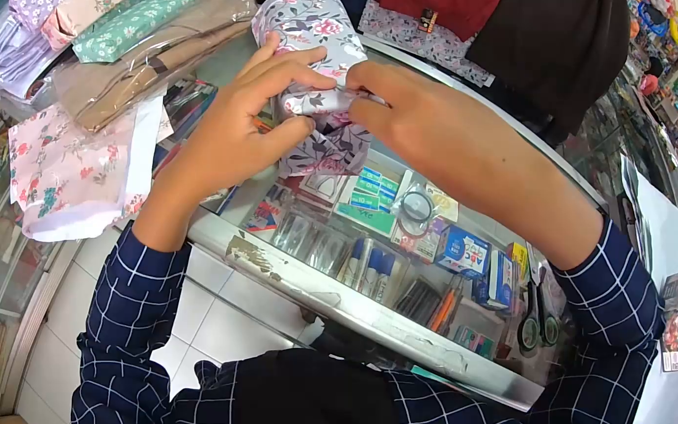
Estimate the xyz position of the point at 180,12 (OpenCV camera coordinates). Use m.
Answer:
(-0.202, -0.285, 0.307)

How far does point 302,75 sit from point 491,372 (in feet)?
1.00

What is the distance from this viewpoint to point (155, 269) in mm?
210

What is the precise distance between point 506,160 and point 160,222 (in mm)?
230

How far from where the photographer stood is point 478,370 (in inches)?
9.24

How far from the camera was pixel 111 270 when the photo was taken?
7.75 inches

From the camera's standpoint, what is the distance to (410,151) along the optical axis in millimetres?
153

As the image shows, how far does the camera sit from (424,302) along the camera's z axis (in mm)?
465

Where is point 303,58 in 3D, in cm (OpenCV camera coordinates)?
(-2.4, -12.2, 21.7)

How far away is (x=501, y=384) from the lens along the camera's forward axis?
0.23m

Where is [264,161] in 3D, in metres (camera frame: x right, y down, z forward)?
(-0.049, -0.034, 0.196)

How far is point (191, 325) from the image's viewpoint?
1.12 m

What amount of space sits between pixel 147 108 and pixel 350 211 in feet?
1.12

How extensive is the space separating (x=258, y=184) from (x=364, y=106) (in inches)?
5.79

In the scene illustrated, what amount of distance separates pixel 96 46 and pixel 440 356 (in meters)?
0.49

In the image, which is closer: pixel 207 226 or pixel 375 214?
pixel 207 226

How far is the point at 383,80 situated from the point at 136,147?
256 mm

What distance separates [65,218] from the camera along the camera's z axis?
0.711 ft

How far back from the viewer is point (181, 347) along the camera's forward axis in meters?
1.06
